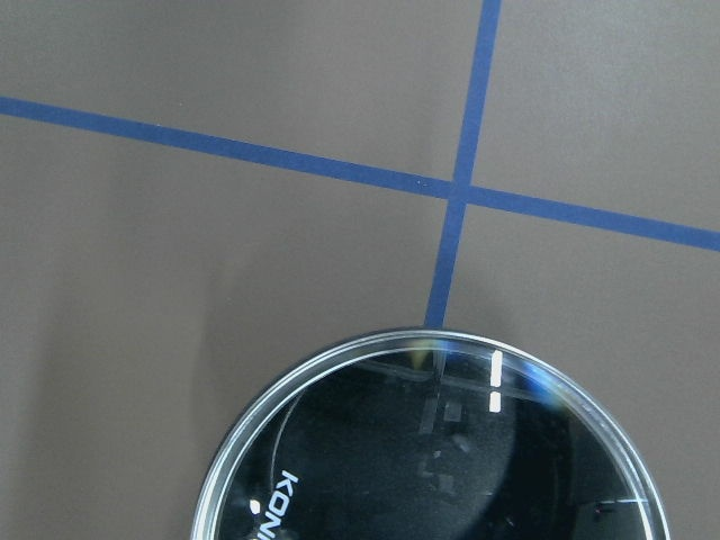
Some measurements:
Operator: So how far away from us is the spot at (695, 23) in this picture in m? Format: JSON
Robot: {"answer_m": 0.282}
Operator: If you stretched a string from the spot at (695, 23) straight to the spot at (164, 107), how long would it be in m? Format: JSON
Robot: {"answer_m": 0.296}
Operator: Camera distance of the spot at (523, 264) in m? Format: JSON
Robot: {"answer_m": 0.280}
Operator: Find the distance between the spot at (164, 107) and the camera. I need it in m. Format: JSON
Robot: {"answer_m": 0.294}
